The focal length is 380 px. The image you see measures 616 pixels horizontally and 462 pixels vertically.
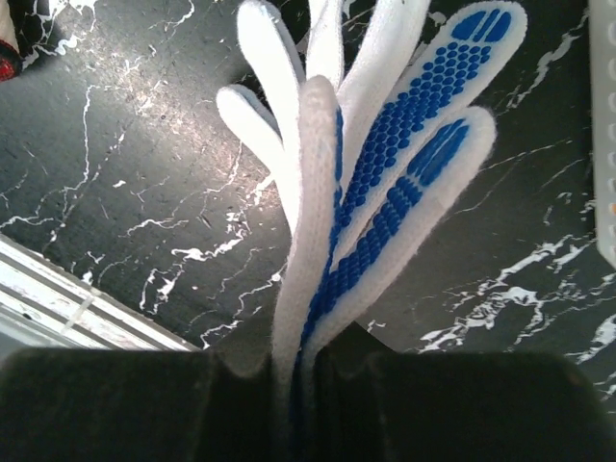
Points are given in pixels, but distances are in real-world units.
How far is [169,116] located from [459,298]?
21.9 centimetres

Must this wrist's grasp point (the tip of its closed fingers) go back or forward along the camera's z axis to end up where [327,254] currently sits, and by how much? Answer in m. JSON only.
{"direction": "back", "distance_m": 0.074}

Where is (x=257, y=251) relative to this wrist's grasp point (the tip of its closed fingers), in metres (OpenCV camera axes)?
(-0.031, -0.009, 0.099)

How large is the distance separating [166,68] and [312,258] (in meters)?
0.161

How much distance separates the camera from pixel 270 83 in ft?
0.539

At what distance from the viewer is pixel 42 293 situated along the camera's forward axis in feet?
0.912

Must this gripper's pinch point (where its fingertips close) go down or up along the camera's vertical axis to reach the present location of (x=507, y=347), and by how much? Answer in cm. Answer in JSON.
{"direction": "down", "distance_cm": 6.8}

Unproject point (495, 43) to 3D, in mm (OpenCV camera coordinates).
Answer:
(51, -52, 102)

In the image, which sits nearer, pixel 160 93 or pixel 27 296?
pixel 160 93

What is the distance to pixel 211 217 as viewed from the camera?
0.771 feet

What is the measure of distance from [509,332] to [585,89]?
0.570 feet

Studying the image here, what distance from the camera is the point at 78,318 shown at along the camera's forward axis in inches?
11.47

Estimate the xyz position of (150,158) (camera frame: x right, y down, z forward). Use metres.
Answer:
(-0.090, -0.044, 0.215)

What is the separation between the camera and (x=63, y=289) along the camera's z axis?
0.275 metres

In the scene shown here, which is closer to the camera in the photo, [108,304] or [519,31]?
[519,31]

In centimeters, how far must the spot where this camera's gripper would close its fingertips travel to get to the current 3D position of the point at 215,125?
10.7

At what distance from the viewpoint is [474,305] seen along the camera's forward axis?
0.875 ft

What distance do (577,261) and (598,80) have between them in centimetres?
11.9

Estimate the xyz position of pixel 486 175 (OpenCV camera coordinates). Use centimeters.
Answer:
(10.1, -3.4, 21.2)

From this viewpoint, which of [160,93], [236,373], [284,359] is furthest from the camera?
[160,93]

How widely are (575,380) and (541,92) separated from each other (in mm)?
199

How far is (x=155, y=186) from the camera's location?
22.4cm

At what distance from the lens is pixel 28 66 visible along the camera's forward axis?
190 millimetres

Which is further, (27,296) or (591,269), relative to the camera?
(27,296)

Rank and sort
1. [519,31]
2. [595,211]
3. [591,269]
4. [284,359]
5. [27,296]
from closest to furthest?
[284,359] < [519,31] < [595,211] < [591,269] < [27,296]

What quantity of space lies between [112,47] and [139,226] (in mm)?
105

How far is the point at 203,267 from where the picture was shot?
0.257 metres
